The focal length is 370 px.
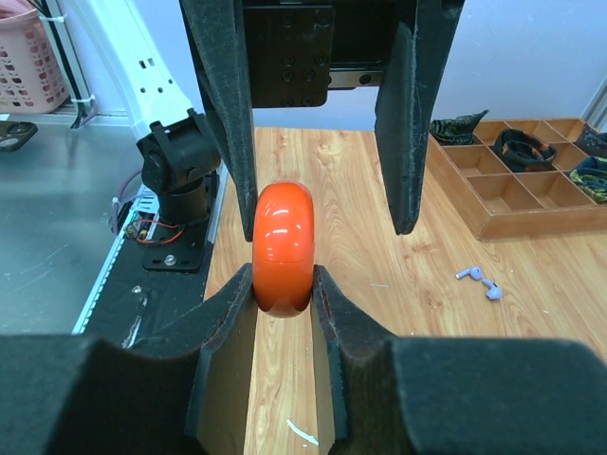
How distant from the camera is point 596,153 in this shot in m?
0.62

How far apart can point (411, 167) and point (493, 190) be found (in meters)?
0.53

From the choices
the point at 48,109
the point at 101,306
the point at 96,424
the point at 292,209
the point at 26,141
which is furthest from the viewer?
the point at 48,109

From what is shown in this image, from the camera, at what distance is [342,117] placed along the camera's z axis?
74.1 cm

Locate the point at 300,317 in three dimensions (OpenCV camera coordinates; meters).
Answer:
(-0.001, 0.104, 0.417)

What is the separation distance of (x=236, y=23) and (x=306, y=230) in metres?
0.07

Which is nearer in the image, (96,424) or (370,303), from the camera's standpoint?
(96,424)

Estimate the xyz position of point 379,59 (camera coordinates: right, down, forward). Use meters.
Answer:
(0.037, -0.078, 0.173)

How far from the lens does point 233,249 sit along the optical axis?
48.6 centimetres

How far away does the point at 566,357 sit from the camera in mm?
34

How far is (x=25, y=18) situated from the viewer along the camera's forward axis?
0.60 m

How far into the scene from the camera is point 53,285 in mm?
423

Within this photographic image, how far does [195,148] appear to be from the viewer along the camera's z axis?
1.377ft

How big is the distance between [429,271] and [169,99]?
1.239 ft

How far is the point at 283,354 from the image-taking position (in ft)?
1.26

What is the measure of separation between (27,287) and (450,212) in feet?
1.88

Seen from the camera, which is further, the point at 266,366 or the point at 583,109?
the point at 583,109

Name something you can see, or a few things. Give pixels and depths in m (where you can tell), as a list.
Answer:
- lilac earbuds (493, 293): 0.444 m
- orange-red puck (283, 248): 0.113 m
- wooden tray (531, 190)
